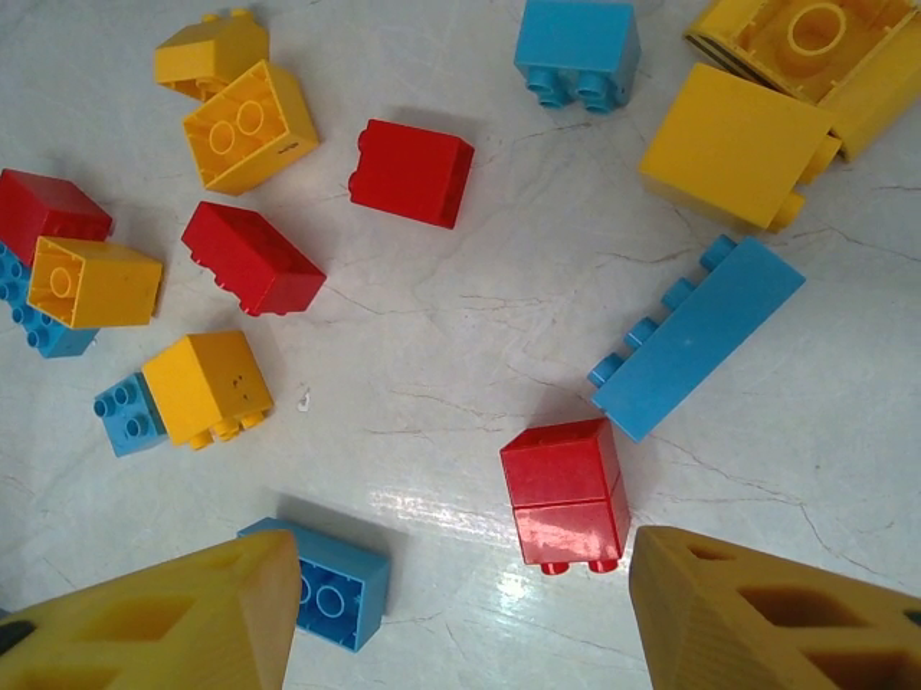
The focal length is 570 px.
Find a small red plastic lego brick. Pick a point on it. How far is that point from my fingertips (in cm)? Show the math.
Where the fingertips would meet: pixel (462, 560), depth ~ 9.3 cm
Small red plastic lego brick: pixel (410, 176), depth ~ 20.4 cm
Ahead = object depth - fingertip depth = 20.4 - 9.3 = 11.1 cm
Right of the fingertips ~ -1.7 cm
Down from the fingertips ~ -9.7 cm
Distance = sqrt(ahead**2 + right**2 + down**2) = sqrt(11.1**2 + (-1.7)**2 + (-9.7)**2) = 14.8 cm
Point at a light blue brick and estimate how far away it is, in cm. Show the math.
Pixel: (750, 281)
Edges: (606, 415), (769, 252)
Size in the image = sqrt((769 - 606)**2 + (415 - 252)**2) = 231 px
True size ~ 6.2 cm
Depth = focal length * true size / size in the image = 570 * 6.2 / 231 = 15.3 cm
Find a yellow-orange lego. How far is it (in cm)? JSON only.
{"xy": [88, 283], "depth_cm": 23.8}
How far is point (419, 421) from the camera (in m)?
0.23
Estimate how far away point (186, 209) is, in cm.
26.6
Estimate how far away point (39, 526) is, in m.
0.33
